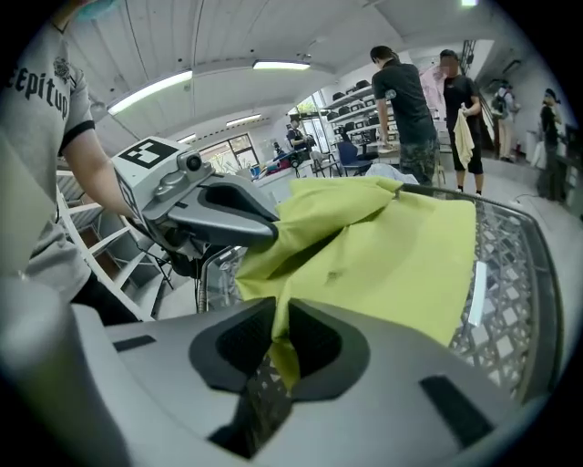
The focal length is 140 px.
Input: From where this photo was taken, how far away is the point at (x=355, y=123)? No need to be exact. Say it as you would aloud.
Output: two hundred fifty-six centimetres
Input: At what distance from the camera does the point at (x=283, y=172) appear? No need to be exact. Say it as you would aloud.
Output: sixty-nine centimetres
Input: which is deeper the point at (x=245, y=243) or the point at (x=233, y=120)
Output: the point at (x=233, y=120)
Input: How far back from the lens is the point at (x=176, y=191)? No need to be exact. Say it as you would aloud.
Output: twelve centimetres
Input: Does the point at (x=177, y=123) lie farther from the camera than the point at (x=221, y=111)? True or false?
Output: false
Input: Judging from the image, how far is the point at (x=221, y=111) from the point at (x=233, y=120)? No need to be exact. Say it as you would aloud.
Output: fifty-six centimetres
